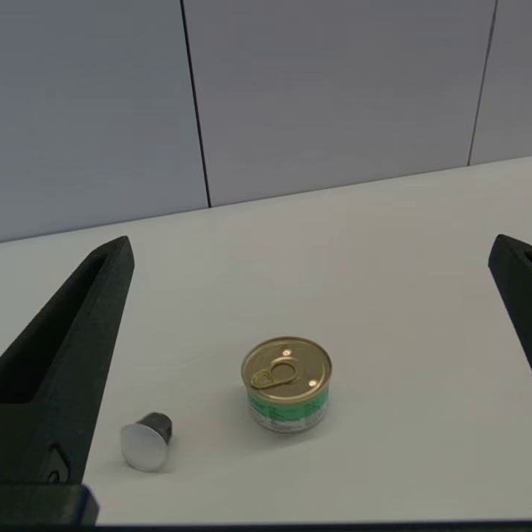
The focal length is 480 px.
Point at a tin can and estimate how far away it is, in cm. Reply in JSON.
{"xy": [286, 366], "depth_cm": 35.6}
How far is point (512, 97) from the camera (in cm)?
70.6
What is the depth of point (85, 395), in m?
0.09
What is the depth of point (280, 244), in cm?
57.9
